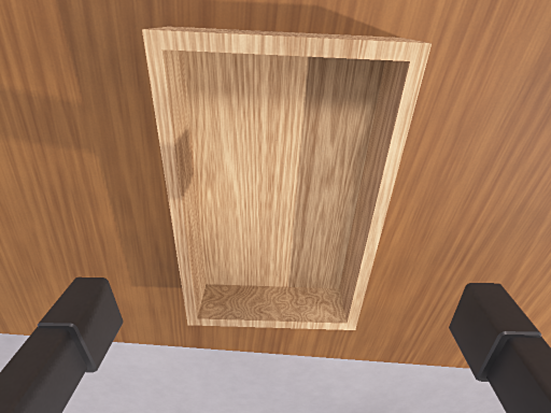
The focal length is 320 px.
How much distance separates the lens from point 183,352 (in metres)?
1.512

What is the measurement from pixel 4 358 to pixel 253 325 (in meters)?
1.999

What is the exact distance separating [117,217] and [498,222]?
0.737 ft

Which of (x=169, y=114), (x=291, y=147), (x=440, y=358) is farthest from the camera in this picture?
(x=440, y=358)

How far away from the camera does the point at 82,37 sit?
0.450ft

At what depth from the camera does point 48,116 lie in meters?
0.155

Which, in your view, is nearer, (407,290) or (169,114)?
(169,114)

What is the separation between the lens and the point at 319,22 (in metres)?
0.134

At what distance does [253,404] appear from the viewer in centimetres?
175.9

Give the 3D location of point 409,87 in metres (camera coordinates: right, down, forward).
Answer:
(0.050, -0.044, 0.118)

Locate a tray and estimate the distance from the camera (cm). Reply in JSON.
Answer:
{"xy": [279, 167], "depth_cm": 16.6}

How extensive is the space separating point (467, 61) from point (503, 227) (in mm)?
103

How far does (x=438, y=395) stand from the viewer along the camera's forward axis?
1.701 meters

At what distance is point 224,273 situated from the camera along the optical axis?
20.5 centimetres

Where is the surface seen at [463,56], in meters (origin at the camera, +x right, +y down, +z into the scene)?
(0.084, -0.067, 0.141)

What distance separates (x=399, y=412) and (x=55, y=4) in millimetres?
2230

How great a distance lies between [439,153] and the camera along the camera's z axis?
16.5cm

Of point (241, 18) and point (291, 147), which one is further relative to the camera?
point (291, 147)
